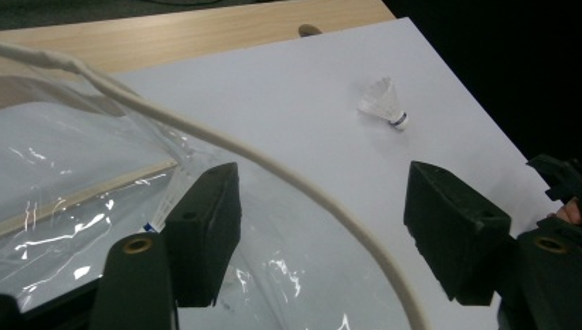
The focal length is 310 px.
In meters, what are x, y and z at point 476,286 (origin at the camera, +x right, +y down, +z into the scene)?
(0.044, 0.029, 0.072)

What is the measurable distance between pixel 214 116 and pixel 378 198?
0.781 feet

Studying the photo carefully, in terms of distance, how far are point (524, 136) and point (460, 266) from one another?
2.427 feet

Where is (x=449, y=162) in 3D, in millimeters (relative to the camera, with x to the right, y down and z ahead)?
(257, -5, 493)

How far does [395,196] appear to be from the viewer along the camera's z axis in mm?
424

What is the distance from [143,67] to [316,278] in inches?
12.93

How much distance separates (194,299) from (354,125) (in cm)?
40.9

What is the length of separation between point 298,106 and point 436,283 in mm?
294

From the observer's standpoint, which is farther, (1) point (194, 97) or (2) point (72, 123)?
(1) point (194, 97)

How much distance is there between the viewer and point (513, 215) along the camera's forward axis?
49.2cm

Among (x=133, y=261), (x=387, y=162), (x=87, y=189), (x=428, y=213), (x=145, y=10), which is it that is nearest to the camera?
(x=133, y=261)

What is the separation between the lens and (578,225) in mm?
389

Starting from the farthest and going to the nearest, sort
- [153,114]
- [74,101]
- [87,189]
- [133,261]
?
[87,189], [74,101], [153,114], [133,261]

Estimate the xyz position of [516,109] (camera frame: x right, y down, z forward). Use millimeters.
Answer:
(479, -118, 645)

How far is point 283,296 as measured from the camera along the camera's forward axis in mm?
314

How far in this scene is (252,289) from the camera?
1.004ft

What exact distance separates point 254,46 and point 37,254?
37.5 centimetres

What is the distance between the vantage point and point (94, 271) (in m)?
0.266

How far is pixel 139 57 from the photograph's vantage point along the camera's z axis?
389 mm

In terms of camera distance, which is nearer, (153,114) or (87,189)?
(153,114)

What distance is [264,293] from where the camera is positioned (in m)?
0.308

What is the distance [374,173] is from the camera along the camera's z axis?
0.427m

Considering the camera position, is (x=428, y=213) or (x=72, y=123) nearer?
(x=428, y=213)
